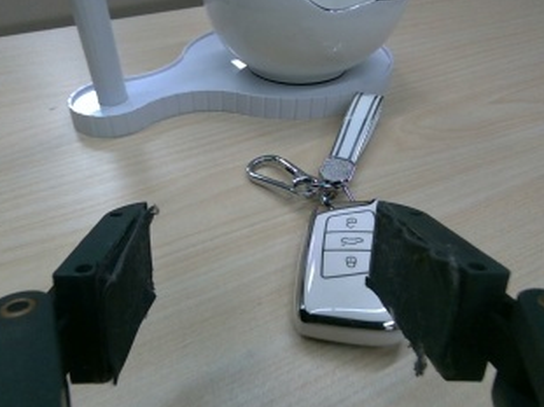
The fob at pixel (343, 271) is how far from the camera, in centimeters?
14.6
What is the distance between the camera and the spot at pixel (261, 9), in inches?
8.3
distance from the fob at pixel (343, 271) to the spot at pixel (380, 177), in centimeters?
8.5
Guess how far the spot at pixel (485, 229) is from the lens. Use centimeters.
18.5
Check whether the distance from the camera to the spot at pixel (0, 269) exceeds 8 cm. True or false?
true
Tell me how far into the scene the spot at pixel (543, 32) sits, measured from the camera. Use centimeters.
39.3
